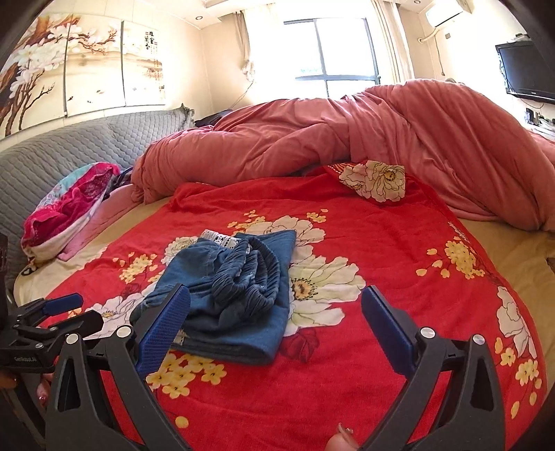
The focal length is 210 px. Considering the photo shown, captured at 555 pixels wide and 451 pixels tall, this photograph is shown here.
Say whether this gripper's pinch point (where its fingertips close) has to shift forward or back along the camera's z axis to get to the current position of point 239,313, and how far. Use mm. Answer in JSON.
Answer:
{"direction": "forward", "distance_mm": 65}

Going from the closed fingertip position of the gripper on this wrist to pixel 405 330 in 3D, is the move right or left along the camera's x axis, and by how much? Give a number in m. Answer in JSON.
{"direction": "right", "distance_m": 0.051}

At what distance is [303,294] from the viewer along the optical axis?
25.0 cm

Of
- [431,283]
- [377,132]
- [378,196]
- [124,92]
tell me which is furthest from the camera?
[124,92]

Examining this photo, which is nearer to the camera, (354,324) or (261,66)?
(354,324)

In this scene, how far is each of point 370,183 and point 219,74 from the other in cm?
301.4

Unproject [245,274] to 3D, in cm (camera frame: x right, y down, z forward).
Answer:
(-3.2, 4.9, 22.3)

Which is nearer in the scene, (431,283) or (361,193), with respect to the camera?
(431,283)

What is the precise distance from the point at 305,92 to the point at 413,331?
3580 millimetres

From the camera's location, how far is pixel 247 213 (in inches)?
20.53

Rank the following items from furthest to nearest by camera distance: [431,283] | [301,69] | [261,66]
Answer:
[301,69] > [261,66] > [431,283]

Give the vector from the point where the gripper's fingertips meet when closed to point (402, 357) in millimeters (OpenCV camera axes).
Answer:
(48, 13, -69)

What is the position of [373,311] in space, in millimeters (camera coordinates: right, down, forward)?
(48, 40, 91)

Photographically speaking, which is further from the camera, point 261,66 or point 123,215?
point 261,66

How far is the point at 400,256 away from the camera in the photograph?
27.7cm

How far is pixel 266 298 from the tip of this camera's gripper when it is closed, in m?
0.094

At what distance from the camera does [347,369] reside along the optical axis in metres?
0.146

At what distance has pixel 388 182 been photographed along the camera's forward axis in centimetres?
40.0

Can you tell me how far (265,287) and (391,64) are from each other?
130.73 inches

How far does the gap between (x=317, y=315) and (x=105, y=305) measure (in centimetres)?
34.0

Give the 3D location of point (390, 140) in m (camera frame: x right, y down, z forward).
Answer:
(0.294, -0.226, 0.456)

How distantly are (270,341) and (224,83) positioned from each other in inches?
125.65

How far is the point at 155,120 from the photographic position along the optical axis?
4.679ft

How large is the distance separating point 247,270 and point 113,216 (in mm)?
873

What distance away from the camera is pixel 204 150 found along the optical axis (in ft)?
2.116

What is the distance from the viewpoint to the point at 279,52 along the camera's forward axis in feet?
7.299

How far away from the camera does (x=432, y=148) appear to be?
387 mm
